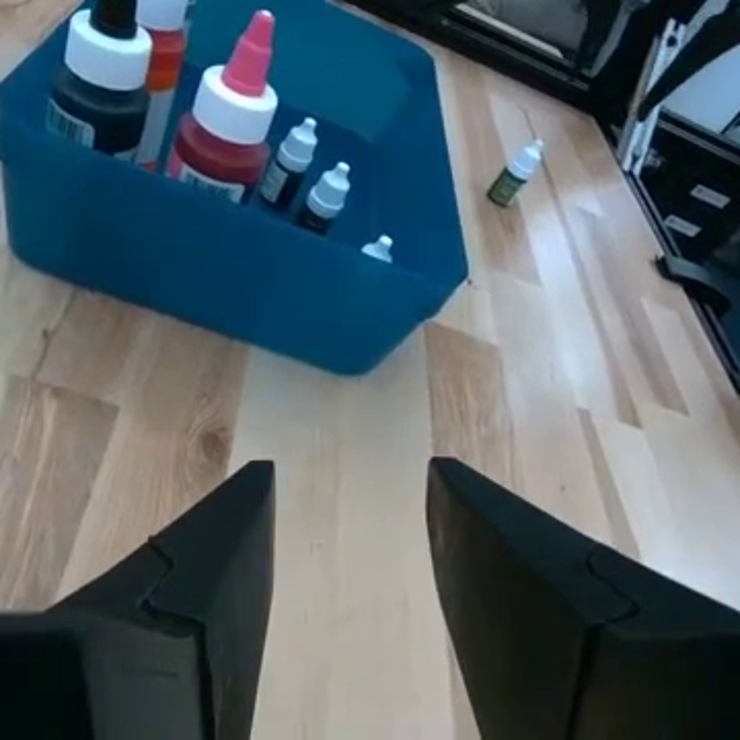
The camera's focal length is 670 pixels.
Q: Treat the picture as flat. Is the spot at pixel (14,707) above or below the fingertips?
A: Below
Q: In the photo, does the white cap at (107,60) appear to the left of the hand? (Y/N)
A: Y
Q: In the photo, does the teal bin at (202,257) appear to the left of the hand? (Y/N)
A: Y
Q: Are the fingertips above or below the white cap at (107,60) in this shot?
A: Below
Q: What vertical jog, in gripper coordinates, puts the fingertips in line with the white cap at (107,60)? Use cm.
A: Up 7.9 centimetres
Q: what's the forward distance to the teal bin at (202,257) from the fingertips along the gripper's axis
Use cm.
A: Roughly 16.3 centimetres
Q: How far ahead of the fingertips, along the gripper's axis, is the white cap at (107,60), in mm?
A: Roughly 146 millimetres
